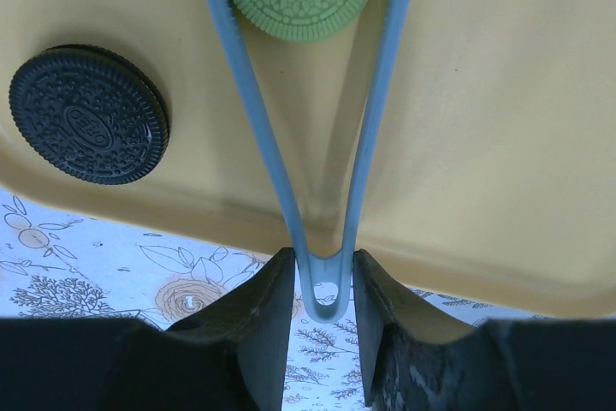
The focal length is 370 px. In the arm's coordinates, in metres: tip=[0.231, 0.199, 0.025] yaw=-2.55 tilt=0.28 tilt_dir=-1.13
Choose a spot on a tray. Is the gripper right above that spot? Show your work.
Tray: pixel (524, 211)
Going straight down, the gripper lands at: (322, 237)
Gap right in the image: about 0.091 m
Gap up in the image: about 0.005 m
Image right, in the arm's axes = (cos(yaw), sin(yaw)) = (cos(-2.55), sin(-2.55)) = (-0.830, -0.558)
Image up, in the arm's axes = (-sin(yaw), cos(yaw)) = (0.558, -0.830)
Move = gap right * image right + gap up * image up = 0.091 * (-0.830, -0.558) + 0.005 * (0.558, -0.830) = (-0.073, -0.055) m
Target = tip + move = (0.231, 0.199) + (-0.073, -0.055) = (0.158, 0.144) m
Distance to move = sqrt((-0.073)^2 + (-0.055)^2) = 0.091 m
Lined up (within 0.02 m)? 0.091 >= 0.02, so no
